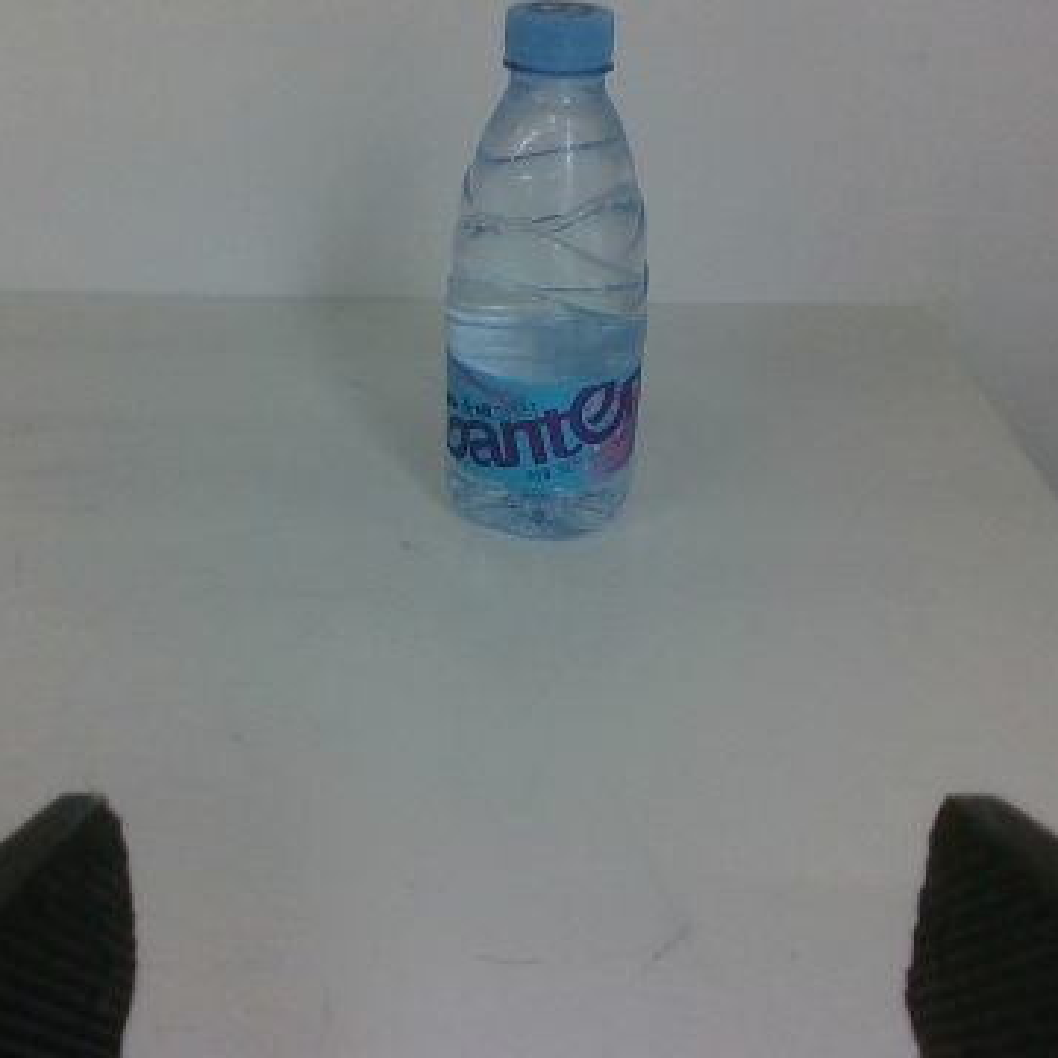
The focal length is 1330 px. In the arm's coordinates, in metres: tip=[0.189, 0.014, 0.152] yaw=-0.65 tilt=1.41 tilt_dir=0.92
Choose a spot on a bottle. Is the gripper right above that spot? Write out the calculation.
Bottle: pixel (551, 277)
Spot straight below the gripper: below the image
Gap right in the image ≈ 0.021 m
Gap up in the image ≈ 0.306 m
Image right, in the arm's axes = (cos(yaw), sin(yaw)) = (cos(-0.65), sin(-0.65)) = (0.796, -0.605)
Image up, in the arm's axes = (-sin(yaw), cos(yaw)) = (0.605, 0.796)
Move = gap right × image right + gap up × image up = 0.021 × (0.796, -0.605) + 0.306 × (0.605, 0.796) = (0.202, 0.231) m
New position = tip + move = (0.189, 0.014) + (0.202, 0.231) = (0.391, 0.245) m
Distance to move = √(0.202² + 0.231²) = 0.307 m
Lined up (within 0.02 m)? 0.307 ≥ 0.02, so no
